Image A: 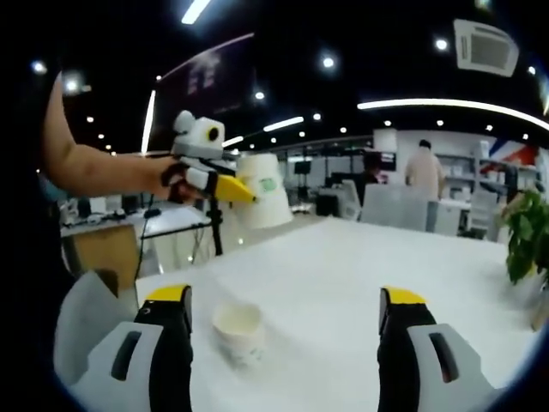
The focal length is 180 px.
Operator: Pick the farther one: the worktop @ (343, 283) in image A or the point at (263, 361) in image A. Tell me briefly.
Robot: It would be the worktop @ (343, 283) in image A.
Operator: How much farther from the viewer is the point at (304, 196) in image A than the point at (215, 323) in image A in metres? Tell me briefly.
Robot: About 5.673 m further away.
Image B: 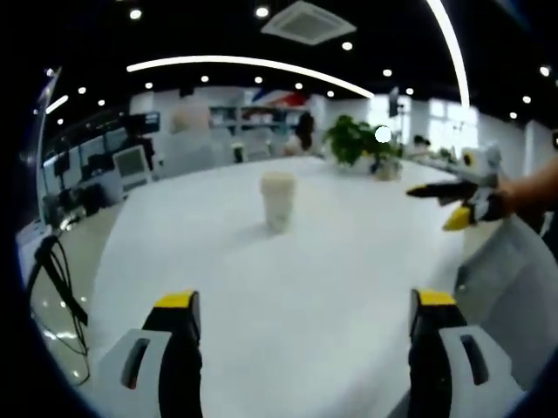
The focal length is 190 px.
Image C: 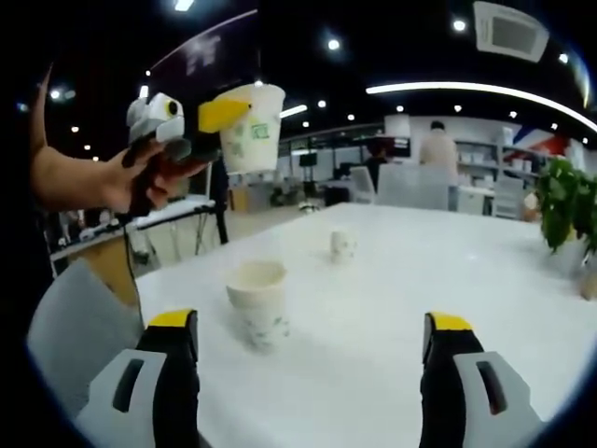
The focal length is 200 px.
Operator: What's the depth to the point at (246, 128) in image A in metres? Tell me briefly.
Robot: Around 5.249 m.
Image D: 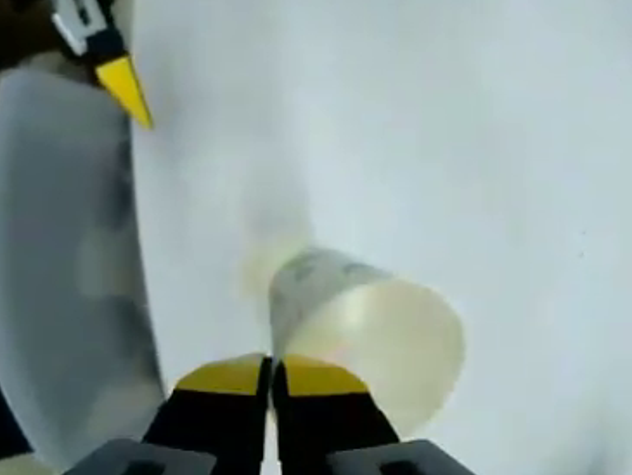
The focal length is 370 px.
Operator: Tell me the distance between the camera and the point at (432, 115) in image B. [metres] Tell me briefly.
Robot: The depth is 3.685 m.
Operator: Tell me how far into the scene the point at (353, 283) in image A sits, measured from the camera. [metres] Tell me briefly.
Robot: 0.462 m from the camera.
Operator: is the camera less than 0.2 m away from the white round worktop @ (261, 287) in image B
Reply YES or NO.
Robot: NO
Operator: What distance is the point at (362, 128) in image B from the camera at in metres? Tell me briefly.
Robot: Somewhere near 0.766 m.
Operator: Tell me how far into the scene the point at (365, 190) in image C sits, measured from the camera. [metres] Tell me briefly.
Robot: Approximately 2.258 m.
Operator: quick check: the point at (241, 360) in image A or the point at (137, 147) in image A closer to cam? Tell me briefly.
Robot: The point at (241, 360) in image A, I think.
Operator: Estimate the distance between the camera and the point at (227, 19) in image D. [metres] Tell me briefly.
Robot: Approximately 0.396 m.
